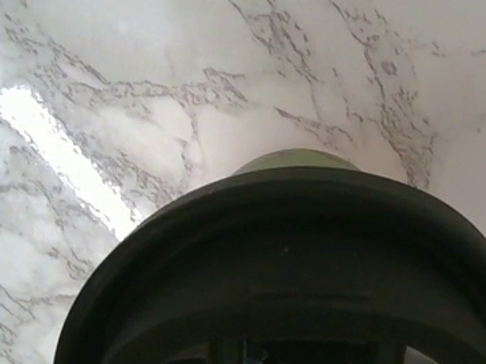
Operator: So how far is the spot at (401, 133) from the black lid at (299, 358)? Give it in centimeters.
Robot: about 13.0 centimeters
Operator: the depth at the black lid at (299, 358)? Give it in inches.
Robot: about 2.9 inches
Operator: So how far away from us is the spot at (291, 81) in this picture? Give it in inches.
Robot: about 7.4 inches
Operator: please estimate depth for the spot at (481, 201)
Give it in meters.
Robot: about 0.190 meters
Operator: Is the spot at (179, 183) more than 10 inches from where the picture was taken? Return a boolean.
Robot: false
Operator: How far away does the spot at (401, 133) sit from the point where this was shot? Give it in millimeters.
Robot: about 188 millimeters
